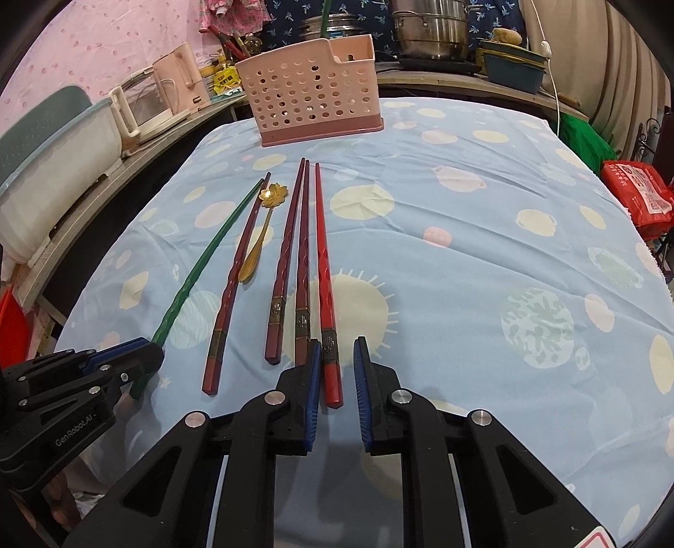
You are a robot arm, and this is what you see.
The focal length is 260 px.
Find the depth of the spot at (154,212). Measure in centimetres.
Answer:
29.4 centimetres
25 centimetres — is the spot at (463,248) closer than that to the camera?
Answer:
yes
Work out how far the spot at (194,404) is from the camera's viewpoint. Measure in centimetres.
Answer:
12.1 centimetres
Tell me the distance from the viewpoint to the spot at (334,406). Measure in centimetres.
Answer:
11.1 centimetres
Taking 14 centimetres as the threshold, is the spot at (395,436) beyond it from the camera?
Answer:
no
